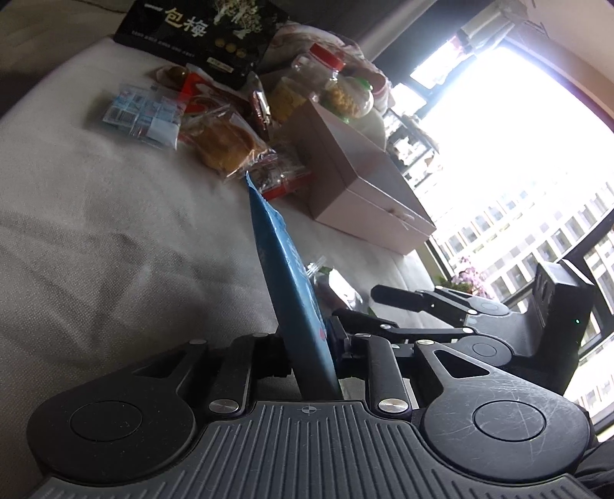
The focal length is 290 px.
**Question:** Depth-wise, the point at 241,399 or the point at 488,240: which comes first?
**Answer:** the point at 241,399

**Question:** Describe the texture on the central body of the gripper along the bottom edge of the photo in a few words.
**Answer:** Parallel raised ridges

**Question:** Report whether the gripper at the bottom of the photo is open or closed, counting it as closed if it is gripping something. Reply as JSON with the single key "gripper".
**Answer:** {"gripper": "closed"}

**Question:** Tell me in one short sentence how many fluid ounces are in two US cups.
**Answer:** Two US cups contain 16 US fluid ounces.

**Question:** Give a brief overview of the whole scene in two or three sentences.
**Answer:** A wrist camera with a wide, distorted view looks across a table covered in grey cloth, with wrapped snacks, a red-lidded jar, a pale box and a black sign with Chinese characters towards the back. A thin blue object rises from the black gripper in the foreground, and another black gripper reaches in from the right. Bright windows on the right look out onto a building.

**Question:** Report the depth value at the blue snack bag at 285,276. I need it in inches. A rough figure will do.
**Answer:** around 4 in

